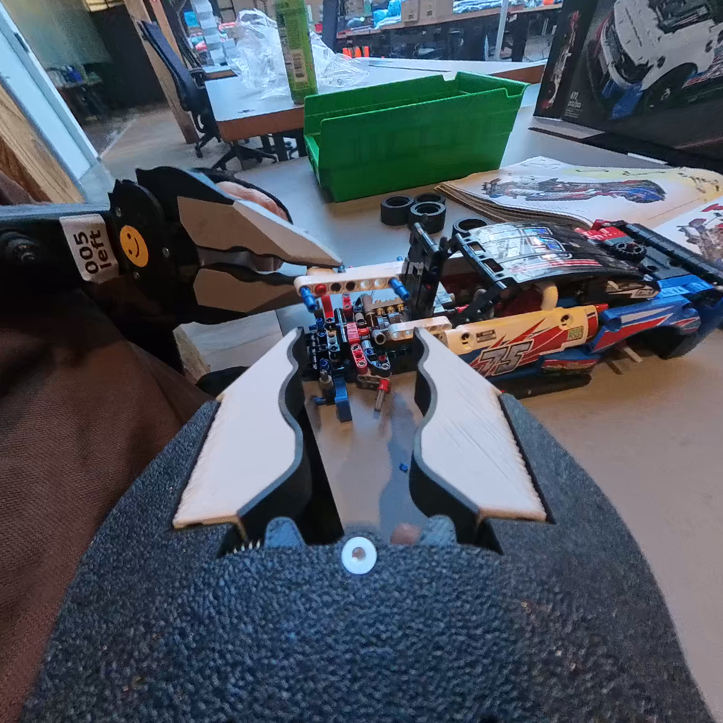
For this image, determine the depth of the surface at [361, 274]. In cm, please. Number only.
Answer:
16
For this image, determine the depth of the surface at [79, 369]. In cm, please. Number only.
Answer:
17
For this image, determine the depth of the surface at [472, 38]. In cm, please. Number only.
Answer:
258
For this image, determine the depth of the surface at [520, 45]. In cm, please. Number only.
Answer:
291
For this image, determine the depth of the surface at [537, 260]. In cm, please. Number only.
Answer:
19
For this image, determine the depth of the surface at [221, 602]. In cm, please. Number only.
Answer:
5
